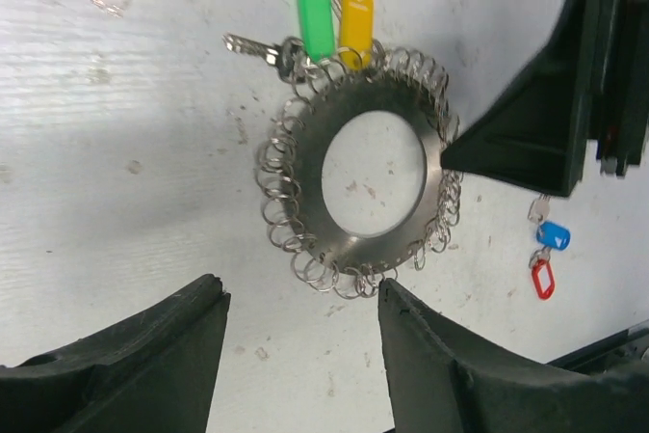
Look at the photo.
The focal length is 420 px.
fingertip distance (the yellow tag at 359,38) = 0.176 m
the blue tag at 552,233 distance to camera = 0.388 m
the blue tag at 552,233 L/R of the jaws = right
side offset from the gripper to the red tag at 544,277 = 0.228 m to the right
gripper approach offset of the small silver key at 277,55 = 0.150 m
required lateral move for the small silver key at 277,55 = left
